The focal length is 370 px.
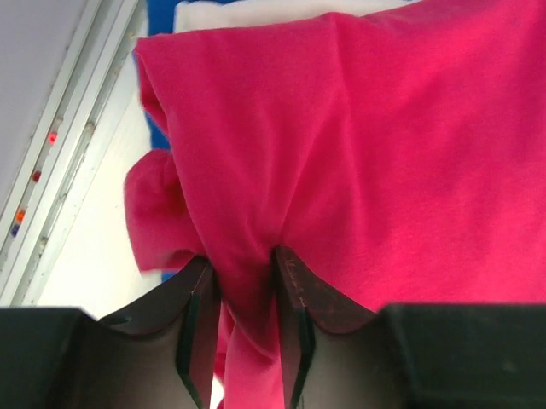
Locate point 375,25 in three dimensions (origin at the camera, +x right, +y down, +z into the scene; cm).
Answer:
(4.5, -7.8, 16.2)

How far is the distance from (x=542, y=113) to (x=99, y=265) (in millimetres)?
293

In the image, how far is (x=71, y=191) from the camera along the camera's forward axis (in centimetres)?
26.9

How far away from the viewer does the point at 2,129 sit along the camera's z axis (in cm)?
24.1

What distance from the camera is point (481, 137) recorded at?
17.9 centimetres

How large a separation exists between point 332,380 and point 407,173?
131 millimetres

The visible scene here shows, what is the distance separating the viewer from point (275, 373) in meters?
0.14

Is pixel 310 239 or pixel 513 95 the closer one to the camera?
pixel 310 239

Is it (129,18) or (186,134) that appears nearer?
(186,134)

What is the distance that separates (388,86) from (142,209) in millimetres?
119

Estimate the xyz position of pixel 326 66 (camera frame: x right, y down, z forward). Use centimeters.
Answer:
(2.2, -5.6, 15.2)

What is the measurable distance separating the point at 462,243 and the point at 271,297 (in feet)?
0.32

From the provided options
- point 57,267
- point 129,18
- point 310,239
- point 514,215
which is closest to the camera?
point 310,239

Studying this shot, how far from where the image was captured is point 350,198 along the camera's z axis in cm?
15.9

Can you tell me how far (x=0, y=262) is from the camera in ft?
0.93

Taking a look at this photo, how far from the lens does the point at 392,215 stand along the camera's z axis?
16.5 centimetres

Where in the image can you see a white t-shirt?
(275,10)

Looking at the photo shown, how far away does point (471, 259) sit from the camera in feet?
0.57
